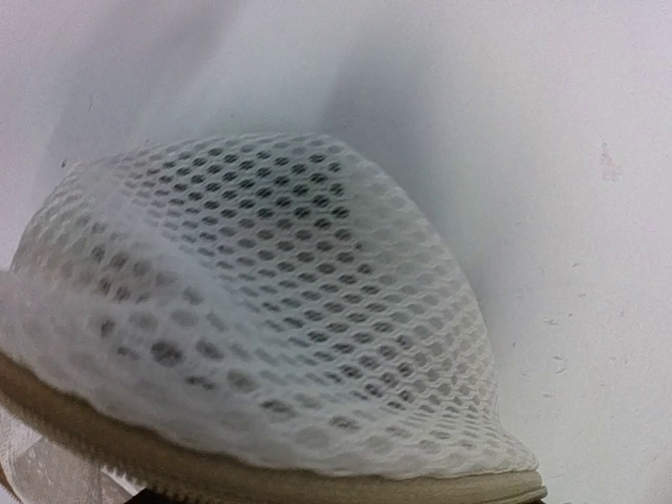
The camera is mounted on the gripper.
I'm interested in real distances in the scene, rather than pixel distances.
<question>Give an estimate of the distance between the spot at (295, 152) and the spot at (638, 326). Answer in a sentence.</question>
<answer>My estimate is 0.192 m.</answer>
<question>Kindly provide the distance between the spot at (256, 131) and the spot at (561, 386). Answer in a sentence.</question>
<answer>They're about 0.186 m apart.</answer>
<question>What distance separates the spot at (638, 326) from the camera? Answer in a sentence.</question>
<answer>The spot at (638, 326) sits about 0.135 m away.</answer>
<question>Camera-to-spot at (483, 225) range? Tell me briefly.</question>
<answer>0.146 m.</answer>
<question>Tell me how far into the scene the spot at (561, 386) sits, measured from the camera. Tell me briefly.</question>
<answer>0.137 m from the camera.</answer>
